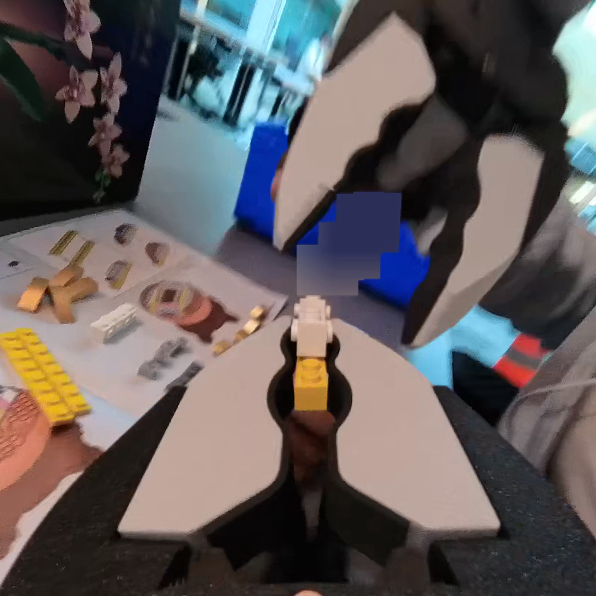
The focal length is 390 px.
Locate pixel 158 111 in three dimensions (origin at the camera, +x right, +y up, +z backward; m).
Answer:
(-0.247, 0.325, -0.755)

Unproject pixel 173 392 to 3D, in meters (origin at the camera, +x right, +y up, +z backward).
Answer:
(-0.030, -0.024, -0.092)

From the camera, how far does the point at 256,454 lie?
0.242 ft

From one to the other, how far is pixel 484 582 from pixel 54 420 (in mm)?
170

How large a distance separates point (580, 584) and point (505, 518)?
0.012 m

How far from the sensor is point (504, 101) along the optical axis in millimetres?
154

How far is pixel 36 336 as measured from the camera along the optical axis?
7.99 inches

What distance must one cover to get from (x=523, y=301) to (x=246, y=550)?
0.978 ft

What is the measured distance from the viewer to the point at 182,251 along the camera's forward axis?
363 mm

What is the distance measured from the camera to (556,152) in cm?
15.9

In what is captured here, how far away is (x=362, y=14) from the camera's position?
142 mm

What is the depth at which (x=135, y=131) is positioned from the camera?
1.166 feet

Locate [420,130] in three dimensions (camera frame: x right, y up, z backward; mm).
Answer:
(54, 71, -178)

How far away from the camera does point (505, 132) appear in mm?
158

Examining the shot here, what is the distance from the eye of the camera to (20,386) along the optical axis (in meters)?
0.172
